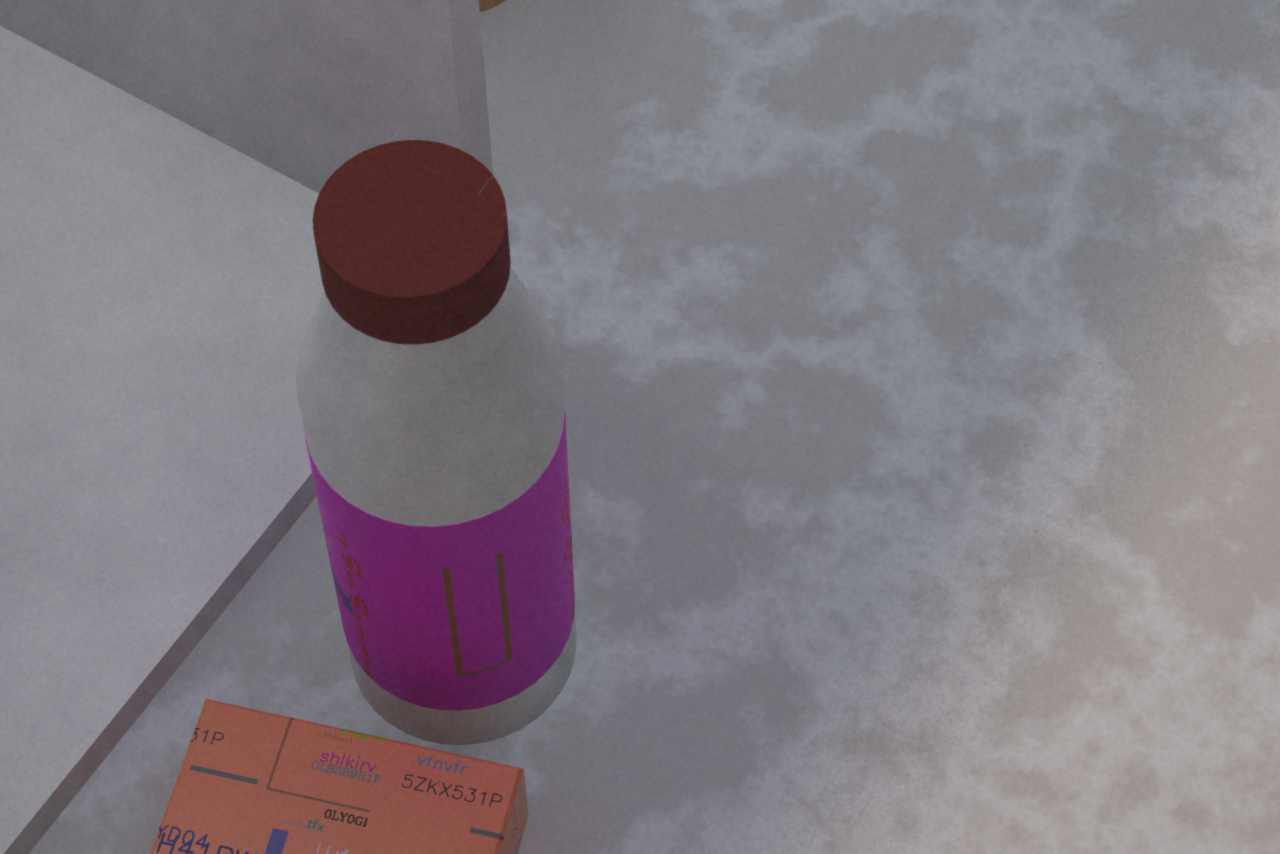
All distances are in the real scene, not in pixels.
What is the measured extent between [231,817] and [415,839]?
0.034m

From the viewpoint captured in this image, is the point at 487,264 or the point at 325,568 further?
the point at 325,568

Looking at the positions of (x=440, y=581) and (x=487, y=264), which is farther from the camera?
(x=440, y=581)

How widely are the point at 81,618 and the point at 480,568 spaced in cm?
10.2

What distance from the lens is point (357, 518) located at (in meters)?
0.484

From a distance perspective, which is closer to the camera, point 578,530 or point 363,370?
point 363,370

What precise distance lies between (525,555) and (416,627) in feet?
0.087

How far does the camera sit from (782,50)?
64.0cm

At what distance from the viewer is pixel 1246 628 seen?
0.562 m

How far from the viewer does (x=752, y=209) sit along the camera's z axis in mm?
616

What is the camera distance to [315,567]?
570mm

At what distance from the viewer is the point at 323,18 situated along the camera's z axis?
55.2 cm

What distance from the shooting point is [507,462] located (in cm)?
47.0

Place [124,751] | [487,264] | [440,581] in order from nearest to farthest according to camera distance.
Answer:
1. [487,264]
2. [440,581]
3. [124,751]

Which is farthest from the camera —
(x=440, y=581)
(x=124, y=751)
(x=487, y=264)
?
(x=124, y=751)

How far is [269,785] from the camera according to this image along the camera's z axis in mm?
521

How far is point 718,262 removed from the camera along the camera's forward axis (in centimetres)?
60.9

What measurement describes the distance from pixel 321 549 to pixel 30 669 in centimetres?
6.2

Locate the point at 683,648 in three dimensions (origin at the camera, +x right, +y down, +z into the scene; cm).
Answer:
(0.9, 4.3, 56.0)

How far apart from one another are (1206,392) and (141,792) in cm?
23.0

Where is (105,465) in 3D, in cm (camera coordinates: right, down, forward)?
(-10.7, 0.8, 57.2)

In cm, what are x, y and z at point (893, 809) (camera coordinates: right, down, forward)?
(4.8, 7.2, 54.2)

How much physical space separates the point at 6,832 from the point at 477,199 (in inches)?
6.60
